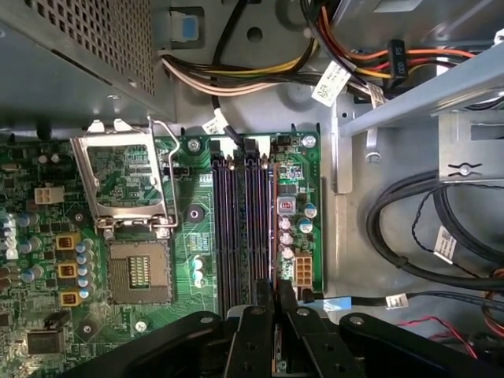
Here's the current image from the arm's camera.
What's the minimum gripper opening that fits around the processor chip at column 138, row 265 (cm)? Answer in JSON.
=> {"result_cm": 3.8}
